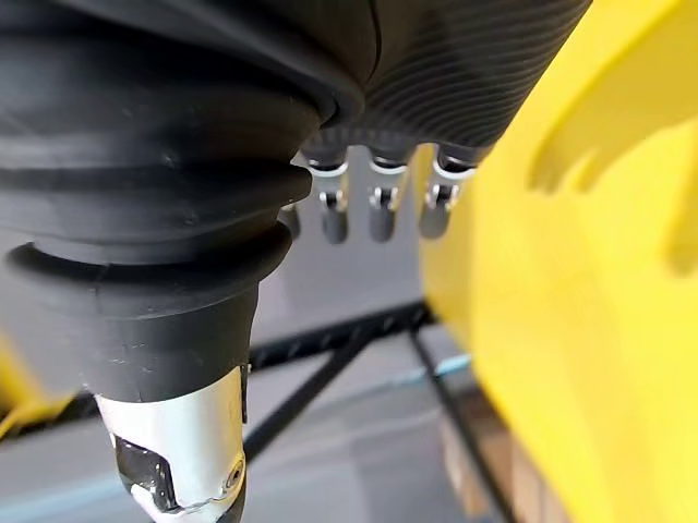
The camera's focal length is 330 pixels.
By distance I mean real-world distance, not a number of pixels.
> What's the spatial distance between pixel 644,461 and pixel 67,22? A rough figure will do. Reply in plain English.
Estimated: 24 cm.
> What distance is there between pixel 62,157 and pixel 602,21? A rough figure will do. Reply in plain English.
roughly 17 cm
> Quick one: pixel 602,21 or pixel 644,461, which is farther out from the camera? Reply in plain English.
Pixel 644,461 sits farther back.
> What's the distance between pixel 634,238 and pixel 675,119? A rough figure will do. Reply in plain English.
Estimated: 5 cm.
